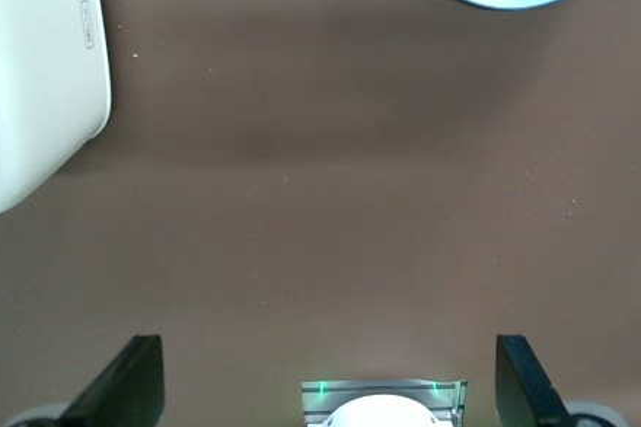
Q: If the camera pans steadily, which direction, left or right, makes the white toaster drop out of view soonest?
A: right
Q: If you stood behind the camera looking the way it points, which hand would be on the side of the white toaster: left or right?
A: left
